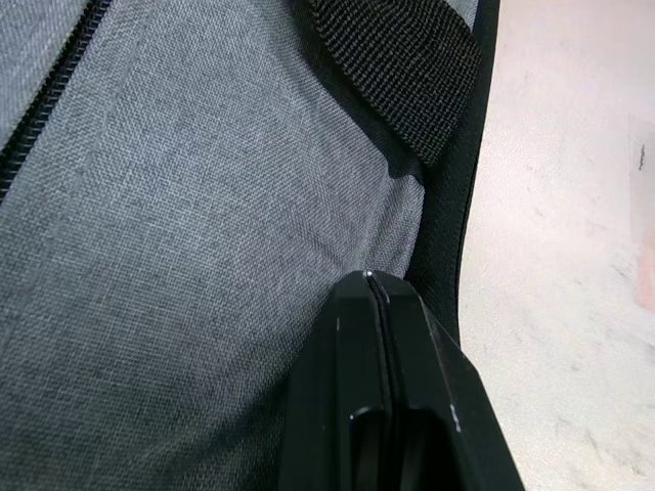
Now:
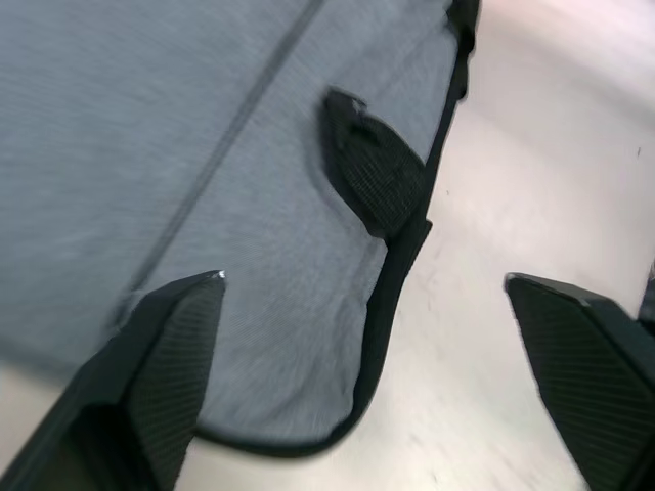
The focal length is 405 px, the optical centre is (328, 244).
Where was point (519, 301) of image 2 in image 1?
on the gripper
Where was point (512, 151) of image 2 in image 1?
out of view
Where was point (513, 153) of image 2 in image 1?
out of view
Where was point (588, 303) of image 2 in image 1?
on the gripper
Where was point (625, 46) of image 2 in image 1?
out of view
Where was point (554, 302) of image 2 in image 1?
on the gripper
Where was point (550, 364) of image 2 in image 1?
on the gripper
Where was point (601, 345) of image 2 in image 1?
on the gripper
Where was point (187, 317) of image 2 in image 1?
on the gripper
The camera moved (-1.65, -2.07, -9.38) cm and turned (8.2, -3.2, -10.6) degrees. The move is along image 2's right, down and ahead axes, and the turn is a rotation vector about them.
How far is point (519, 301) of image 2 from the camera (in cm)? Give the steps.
Same point in image 1: it moves with the camera, so can't triangulate
Depth: about 9.7 cm
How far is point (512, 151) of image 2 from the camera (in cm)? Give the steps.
Same point in image 1: out of view, so can't triangulate
Depth: about 24.5 cm
